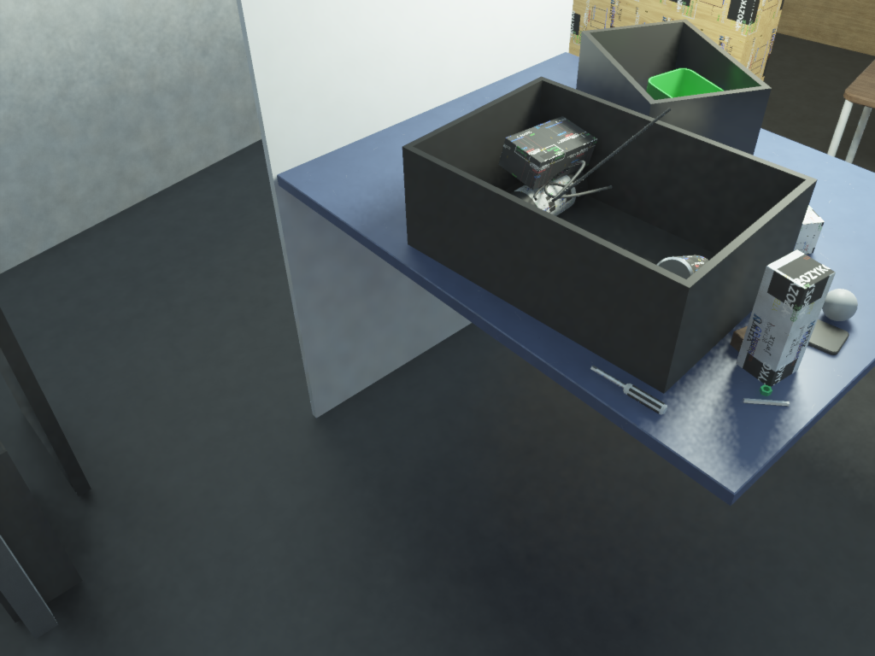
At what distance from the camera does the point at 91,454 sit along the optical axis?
90.07 inches

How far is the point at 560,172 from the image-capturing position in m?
1.581

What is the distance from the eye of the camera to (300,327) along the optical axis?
2.136 m

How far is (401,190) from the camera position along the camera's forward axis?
1774 mm

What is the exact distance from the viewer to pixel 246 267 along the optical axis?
2.927 meters

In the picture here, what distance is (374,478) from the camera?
2.204 m

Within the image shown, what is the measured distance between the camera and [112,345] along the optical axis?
2.629 metres

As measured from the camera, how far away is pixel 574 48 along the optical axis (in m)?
3.217

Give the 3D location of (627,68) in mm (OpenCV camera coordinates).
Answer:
(456, -622, 1932)

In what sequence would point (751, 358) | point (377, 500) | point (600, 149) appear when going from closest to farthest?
point (751, 358) < point (600, 149) < point (377, 500)

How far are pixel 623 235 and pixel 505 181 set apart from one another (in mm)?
288

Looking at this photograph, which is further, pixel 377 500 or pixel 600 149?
pixel 377 500

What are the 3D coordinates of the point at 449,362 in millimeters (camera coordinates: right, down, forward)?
(39, 109, 2537)

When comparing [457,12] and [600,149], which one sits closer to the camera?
[600,149]

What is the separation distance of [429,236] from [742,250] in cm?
57.9

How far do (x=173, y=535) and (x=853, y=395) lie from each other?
197.4 centimetres

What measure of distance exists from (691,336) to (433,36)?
3.500 ft
